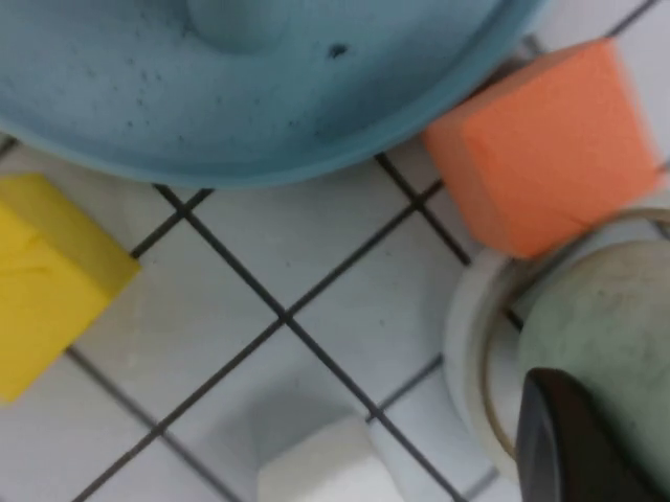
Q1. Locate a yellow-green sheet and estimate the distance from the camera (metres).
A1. I can't find the yellow-green sheet in this picture.

Q2. Estimate the distance from the camera to pixel (249, 322). [metres] Reply in plain English.
A2. Looks like 0.182 m.

Q3. Please tell me the depth of pixel (9, 109) as seen from the camera. [metres] Reply in plain English.
A3. Roughly 0.154 m.

